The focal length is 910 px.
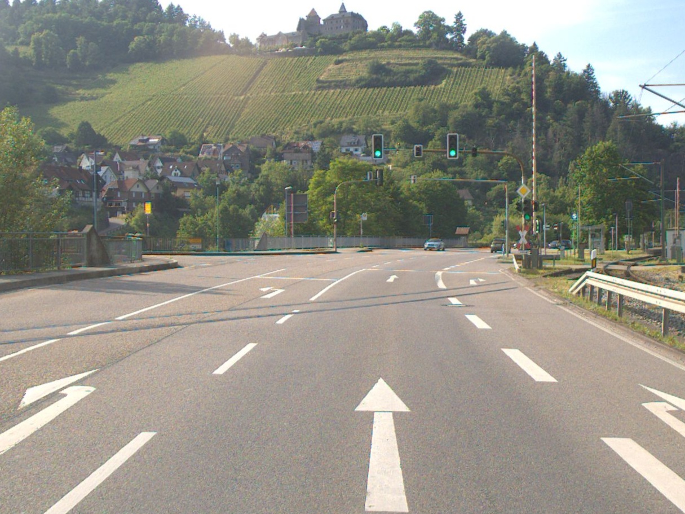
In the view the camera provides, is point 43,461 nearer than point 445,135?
Yes

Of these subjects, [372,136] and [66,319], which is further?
[372,136]

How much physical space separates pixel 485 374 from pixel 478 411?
2.42 meters

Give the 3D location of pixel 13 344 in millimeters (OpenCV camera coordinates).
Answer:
(-4616, 1169, 13084)

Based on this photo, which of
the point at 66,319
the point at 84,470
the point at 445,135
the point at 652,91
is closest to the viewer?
the point at 84,470

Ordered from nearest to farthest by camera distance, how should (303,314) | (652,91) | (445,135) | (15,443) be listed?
(15,443)
(303,314)
(652,91)
(445,135)

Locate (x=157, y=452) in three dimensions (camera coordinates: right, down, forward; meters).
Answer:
(-1.35, 1.36, 6.76)

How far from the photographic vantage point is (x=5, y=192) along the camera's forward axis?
87.3 ft

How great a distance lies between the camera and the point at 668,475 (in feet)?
19.9

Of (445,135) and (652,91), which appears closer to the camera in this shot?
(652,91)

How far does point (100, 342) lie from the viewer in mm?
13324

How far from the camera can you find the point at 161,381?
9851 mm

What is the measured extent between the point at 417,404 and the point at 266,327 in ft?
24.2

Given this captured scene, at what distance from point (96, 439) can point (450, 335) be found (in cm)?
853

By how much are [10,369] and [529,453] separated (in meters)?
6.40

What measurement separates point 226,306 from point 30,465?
47.7 ft

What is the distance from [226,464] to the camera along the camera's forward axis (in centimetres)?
638

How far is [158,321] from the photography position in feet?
54.9

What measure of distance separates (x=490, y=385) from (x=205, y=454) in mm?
4223

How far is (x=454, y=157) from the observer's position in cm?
4901

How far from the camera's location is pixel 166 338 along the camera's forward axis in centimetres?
1390

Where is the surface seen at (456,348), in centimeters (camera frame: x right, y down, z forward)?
(166, 126, 1311)

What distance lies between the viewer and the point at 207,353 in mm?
12249
